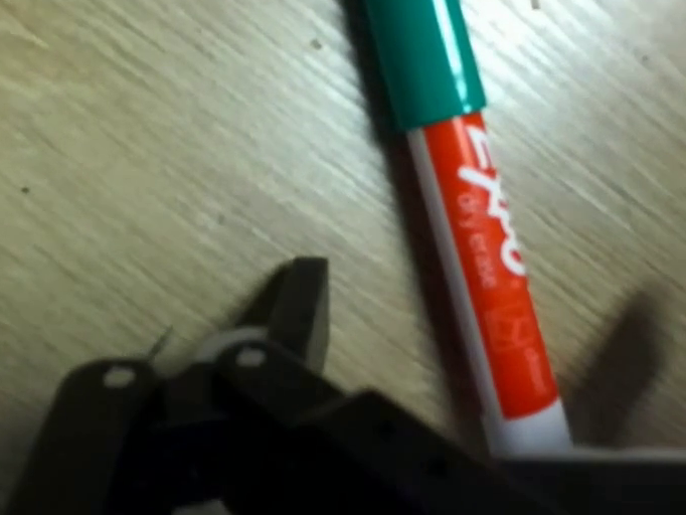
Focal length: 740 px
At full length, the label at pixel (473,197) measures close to 6.5cm.
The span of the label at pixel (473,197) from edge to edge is 1.3cm.
